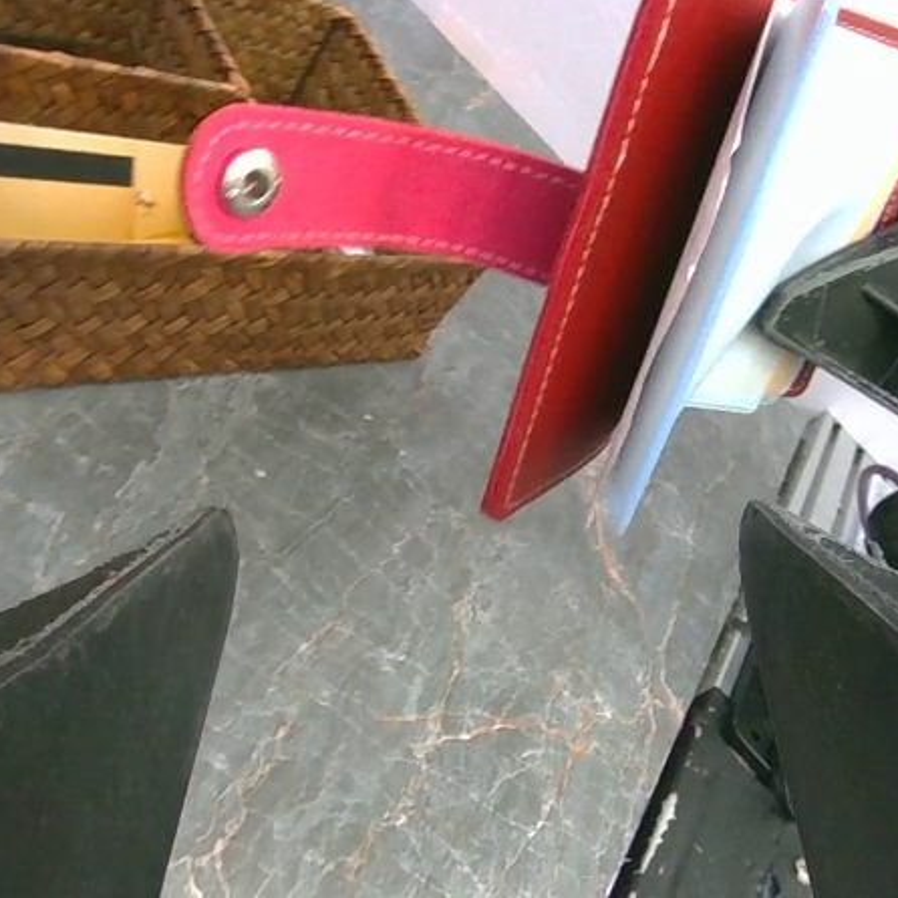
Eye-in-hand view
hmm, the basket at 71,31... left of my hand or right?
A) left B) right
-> A)
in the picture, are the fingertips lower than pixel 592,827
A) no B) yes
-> A)
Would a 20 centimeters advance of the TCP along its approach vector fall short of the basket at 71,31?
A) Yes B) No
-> A)
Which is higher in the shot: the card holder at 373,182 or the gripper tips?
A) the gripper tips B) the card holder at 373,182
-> B)
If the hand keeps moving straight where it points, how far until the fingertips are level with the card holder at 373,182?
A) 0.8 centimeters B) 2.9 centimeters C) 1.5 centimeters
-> B)
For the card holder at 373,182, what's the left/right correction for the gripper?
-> 1.6 centimeters to the left
